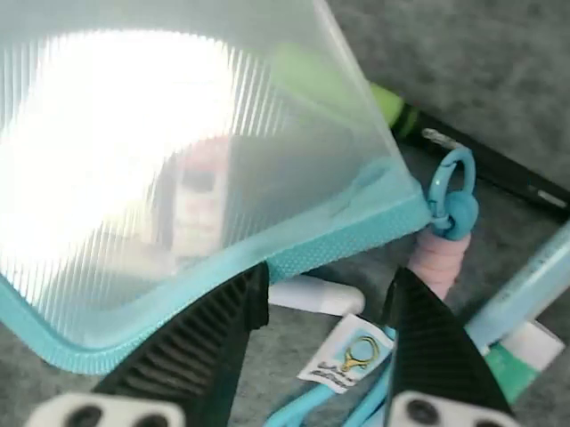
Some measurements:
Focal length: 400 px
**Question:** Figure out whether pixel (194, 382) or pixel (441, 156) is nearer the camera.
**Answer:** Pixel (194, 382).

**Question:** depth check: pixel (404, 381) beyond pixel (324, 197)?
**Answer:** No.

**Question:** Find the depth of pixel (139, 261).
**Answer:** 14.0 centimetres.

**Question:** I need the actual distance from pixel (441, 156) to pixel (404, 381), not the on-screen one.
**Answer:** 7.5 centimetres.

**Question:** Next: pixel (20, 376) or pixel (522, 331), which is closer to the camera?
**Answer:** Pixel (522, 331).

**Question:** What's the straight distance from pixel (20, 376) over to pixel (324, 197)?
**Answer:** 14.6 centimetres.

